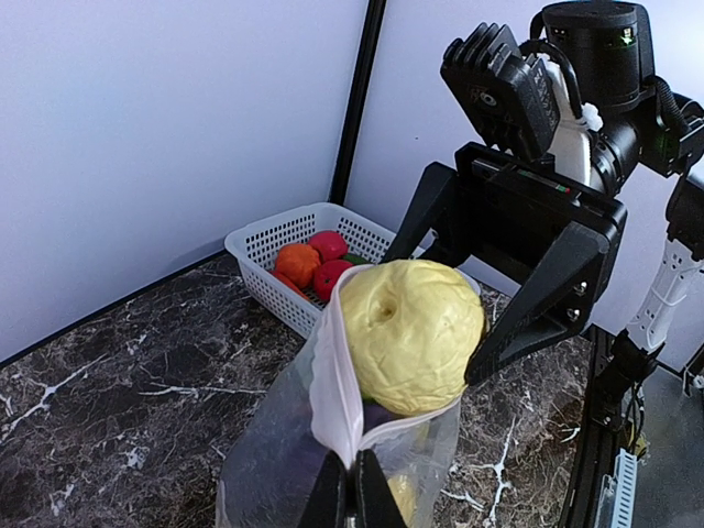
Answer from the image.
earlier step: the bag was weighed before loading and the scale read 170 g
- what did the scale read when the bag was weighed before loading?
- the scale read 170 g.
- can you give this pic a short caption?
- robot arms bagging toy produce
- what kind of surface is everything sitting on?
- a dark marble-look tabletop
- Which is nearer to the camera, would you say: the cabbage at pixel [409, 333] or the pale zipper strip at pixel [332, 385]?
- The pale zipper strip.
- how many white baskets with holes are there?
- just one
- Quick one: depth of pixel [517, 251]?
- Approx. 7.6 inches.
